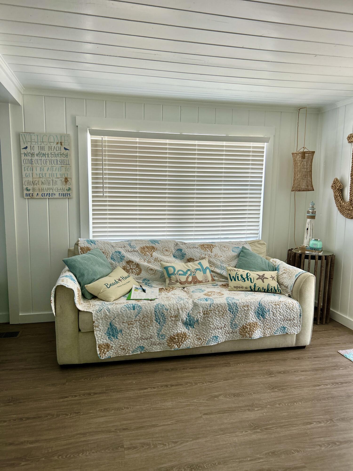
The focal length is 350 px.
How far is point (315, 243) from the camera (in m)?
3.540
